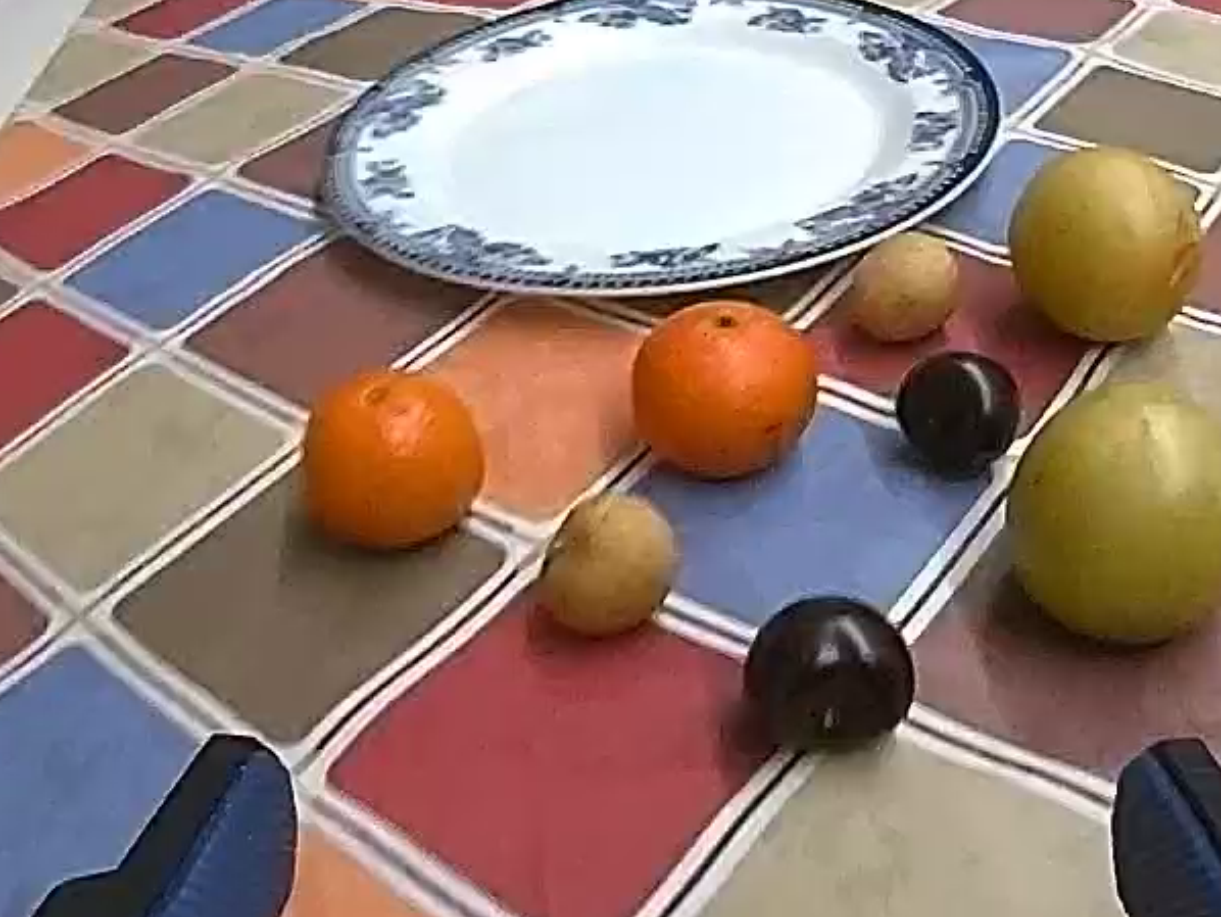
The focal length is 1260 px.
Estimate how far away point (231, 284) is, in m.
0.360
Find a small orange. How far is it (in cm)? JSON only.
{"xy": [393, 466], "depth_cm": 25.1}
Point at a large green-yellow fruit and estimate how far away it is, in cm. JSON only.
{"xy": [1130, 495], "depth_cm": 21.5}
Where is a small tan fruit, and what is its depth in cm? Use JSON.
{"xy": [609, 560], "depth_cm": 23.5}
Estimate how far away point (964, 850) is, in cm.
20.3
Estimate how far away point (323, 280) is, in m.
0.356
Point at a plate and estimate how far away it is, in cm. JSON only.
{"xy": [642, 135], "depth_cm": 40.4}
